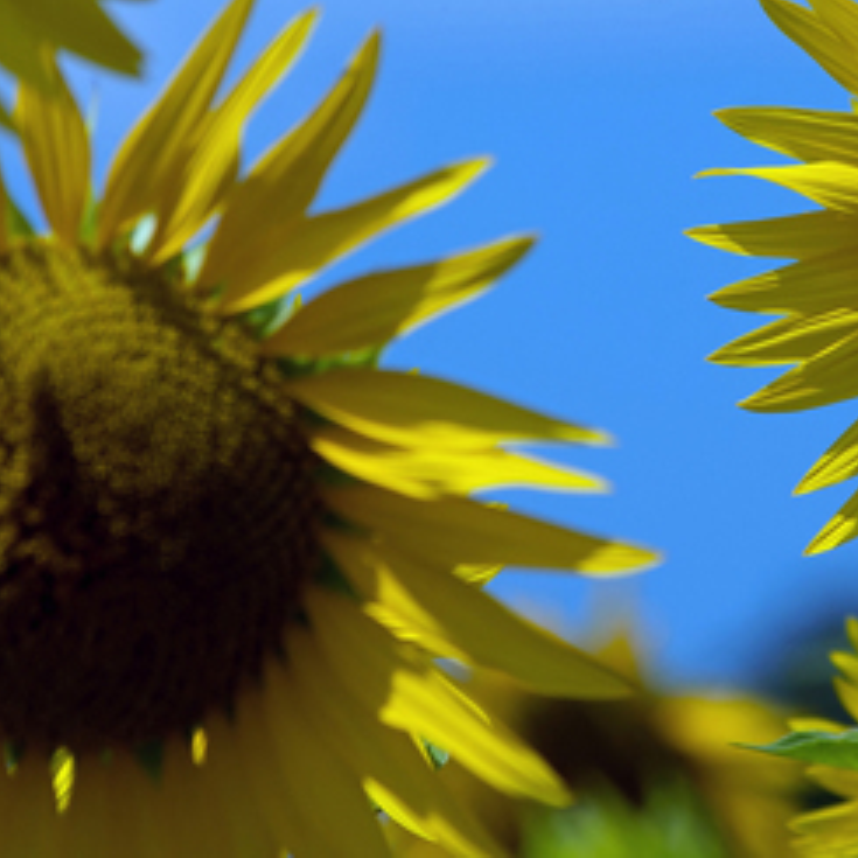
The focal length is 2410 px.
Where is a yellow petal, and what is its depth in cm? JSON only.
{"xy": [481, 534], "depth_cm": 53.7}
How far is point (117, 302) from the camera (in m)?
0.533
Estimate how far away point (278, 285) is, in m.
0.541
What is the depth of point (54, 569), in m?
0.522
